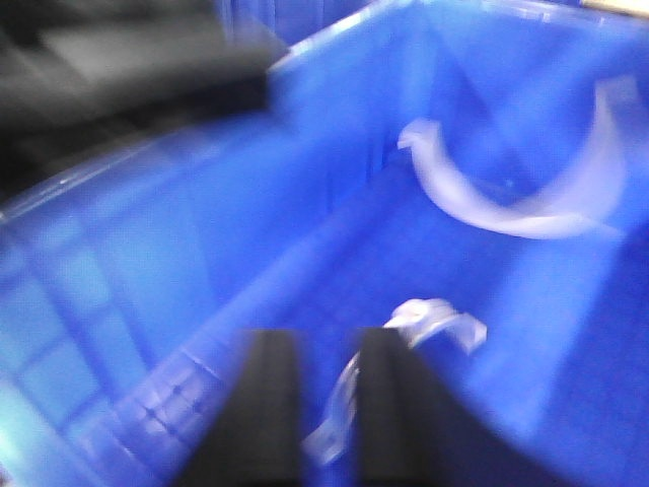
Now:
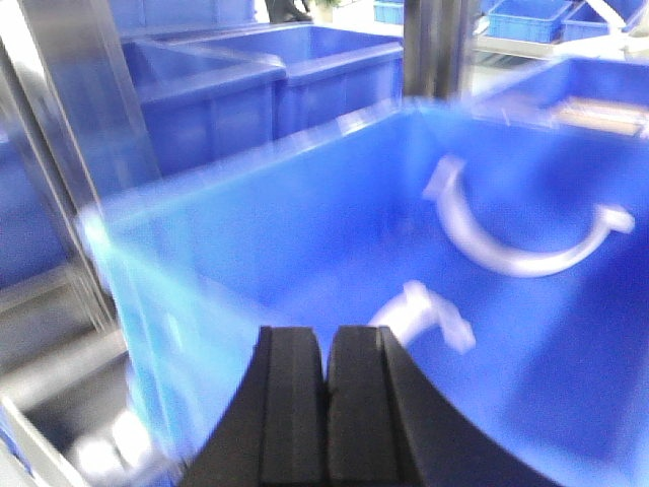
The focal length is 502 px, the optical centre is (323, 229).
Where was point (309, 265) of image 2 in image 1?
[282, 222]
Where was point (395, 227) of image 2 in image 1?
[389, 157]
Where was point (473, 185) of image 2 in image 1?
[488, 104]
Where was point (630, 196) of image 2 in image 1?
out of view
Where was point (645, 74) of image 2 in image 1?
out of view
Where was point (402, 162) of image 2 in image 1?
[397, 74]
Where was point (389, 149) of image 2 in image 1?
[381, 59]
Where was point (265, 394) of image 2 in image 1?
on the gripper
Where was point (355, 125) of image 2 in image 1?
[333, 32]
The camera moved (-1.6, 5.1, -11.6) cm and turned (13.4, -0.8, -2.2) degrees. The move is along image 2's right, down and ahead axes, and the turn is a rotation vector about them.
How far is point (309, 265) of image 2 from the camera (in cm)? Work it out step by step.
In image 1: (282, 222)
Lens distortion: small
Corrected for the turn = (282, 222) rotated by (-13.4, 0.8, 2.2) degrees = (286, 340)
Disparity in y = 340 - 265 = 75 px
Pixels from centre = 340 - 229 = 111 px
Depth = (focal length * move down - pixels from centre * move ahead) / disparity = (502 * 5.1 - 111 * (-11.6)) / 75 = (2560.2 - (-1287.6)) / 75 = 3847.8 / 75 = 51.3 cm
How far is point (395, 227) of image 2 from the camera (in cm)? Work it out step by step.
In image 1: (389, 157)
Lens distortion: small
Corrected for the turn = (389, 157) rotated by (-13.4, 0.8, 2.2) degrees = (396, 278)
Disparity in y = 278 - 227 = 51 px
Pixels from centre = 278 - 229 = 49 px
Depth = (focal length * move down - pixels from centre * move ahead) / disparity = (502 * 5.1 - 49 * (-11.6)) / 51 = (2560.2 - (-568.4)) / 51 = 3128.6 / 51 = 61.3 cm
